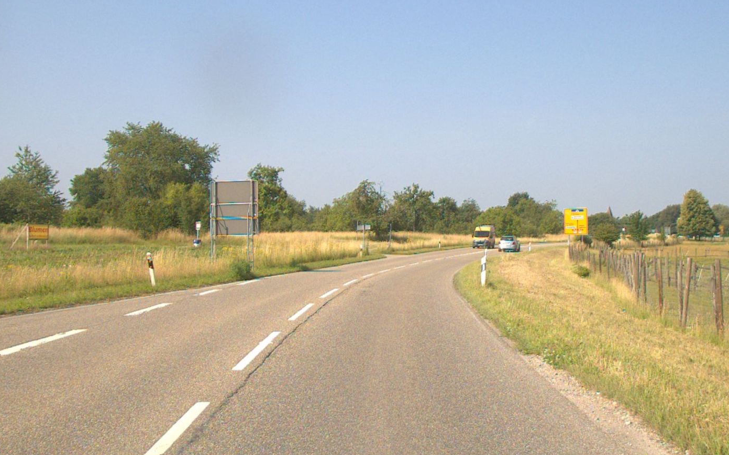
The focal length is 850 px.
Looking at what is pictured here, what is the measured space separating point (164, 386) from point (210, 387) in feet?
1.89

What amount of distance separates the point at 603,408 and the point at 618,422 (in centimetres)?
57

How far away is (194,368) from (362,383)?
7.09 feet

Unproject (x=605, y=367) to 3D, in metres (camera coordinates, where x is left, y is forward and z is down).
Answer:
(-2.66, 9.26, 1.48)

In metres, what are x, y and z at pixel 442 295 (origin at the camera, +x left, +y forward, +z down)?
(-2.11, 22.77, 1.76)

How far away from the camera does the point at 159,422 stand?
23.0 feet

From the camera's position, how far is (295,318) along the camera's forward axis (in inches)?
623

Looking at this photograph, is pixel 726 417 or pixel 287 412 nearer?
pixel 726 417

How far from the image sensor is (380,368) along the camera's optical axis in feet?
32.6

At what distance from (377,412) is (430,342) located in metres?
5.13

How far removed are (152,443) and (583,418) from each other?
3.62 m

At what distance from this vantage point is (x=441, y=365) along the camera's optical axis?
33.8ft

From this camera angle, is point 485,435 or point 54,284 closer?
point 485,435

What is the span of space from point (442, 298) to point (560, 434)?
1501cm

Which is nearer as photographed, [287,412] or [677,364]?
[287,412]

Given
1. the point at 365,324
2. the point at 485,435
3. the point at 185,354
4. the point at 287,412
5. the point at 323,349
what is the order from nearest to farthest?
1. the point at 485,435
2. the point at 287,412
3. the point at 185,354
4. the point at 323,349
5. the point at 365,324

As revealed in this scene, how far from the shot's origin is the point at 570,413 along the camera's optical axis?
758 centimetres

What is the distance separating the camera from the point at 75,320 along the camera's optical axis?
52.0 feet

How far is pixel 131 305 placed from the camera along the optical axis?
19.6 metres

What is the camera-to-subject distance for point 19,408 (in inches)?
299

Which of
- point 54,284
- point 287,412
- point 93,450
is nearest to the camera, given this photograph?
point 93,450

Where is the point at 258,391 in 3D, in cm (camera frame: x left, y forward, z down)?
(106, 844, 156)

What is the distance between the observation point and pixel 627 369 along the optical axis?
9130mm
